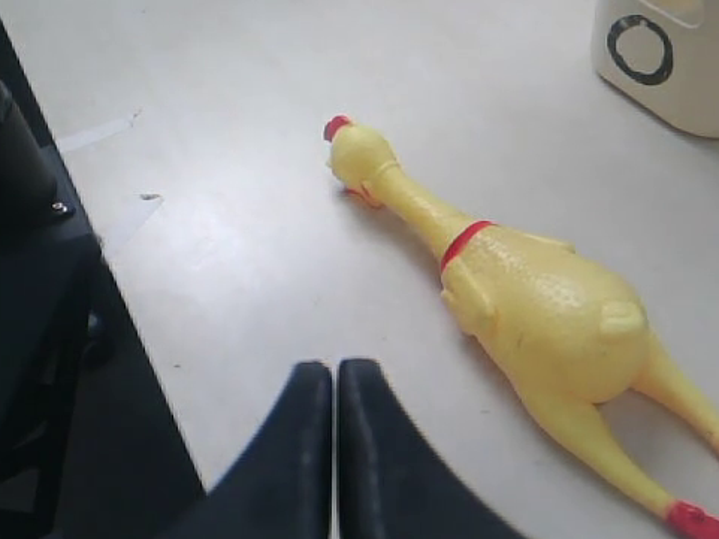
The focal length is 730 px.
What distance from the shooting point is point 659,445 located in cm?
42.9

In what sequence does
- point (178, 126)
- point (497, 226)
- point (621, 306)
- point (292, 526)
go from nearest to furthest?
1. point (292, 526)
2. point (621, 306)
3. point (497, 226)
4. point (178, 126)

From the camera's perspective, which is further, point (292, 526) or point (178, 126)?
point (178, 126)

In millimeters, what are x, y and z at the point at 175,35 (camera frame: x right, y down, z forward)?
(-182, -233, 712)

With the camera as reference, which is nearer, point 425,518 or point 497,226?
point 425,518

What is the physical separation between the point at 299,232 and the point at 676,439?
27.6cm

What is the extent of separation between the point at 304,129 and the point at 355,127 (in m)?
0.090

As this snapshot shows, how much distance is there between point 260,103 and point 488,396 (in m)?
0.333

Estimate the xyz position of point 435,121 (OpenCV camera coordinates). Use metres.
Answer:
(0.064, -0.124, 0.611)

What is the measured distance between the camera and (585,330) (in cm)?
39.5

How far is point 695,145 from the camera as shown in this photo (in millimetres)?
578

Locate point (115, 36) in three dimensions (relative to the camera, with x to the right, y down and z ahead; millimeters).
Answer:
(-243, -233, 716)

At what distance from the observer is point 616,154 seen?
0.577 m

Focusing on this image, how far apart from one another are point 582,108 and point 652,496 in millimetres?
332

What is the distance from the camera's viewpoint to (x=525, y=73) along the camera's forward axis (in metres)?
0.645

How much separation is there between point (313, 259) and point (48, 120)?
0.295 metres

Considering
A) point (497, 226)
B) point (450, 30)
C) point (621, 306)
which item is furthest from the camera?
point (450, 30)

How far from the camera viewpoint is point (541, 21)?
2.278 ft

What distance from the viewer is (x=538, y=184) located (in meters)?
0.560

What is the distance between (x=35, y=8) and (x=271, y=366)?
0.528 metres

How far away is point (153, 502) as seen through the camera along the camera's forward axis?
50.1 centimetres

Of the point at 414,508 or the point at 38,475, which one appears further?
the point at 38,475

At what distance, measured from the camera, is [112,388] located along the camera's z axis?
0.548 m
